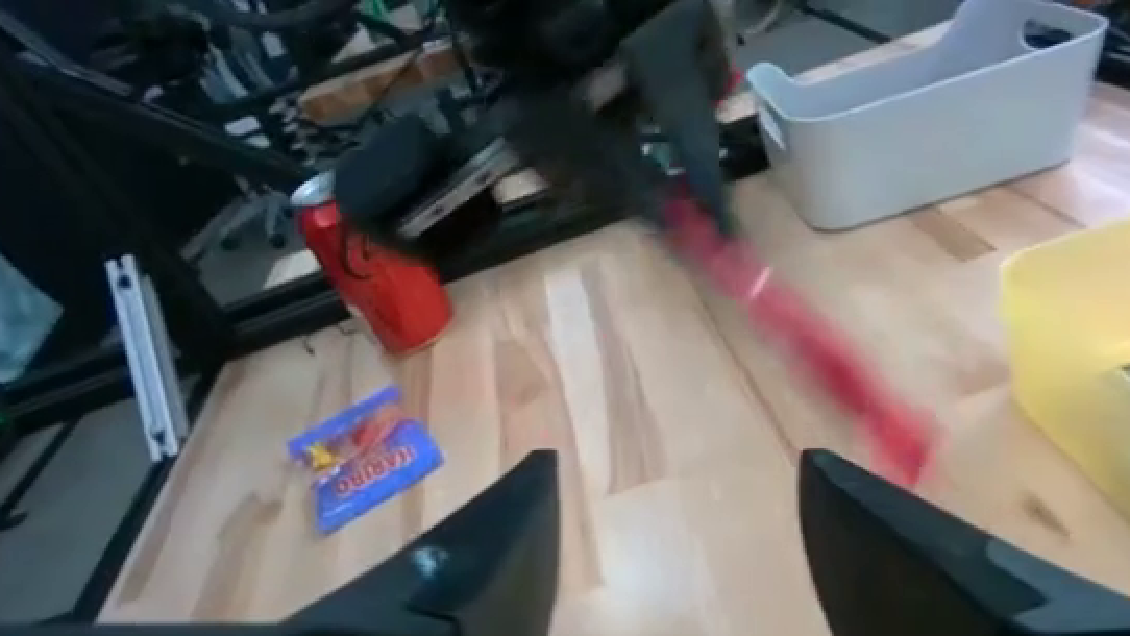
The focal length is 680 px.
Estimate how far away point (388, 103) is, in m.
1.45
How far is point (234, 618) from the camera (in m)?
0.33
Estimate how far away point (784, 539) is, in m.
0.28
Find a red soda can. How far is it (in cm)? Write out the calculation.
Pixel: (392, 292)
Edges: (297, 188), (434, 336)
Apparent size = sqrt((434 - 297)^2 + (336 - 188)^2) = 202 px
Physical size: about 12.6 cm
Distance = focal length * physical size / apparent size = 680 * 12.6 / 202 = 42.4 cm
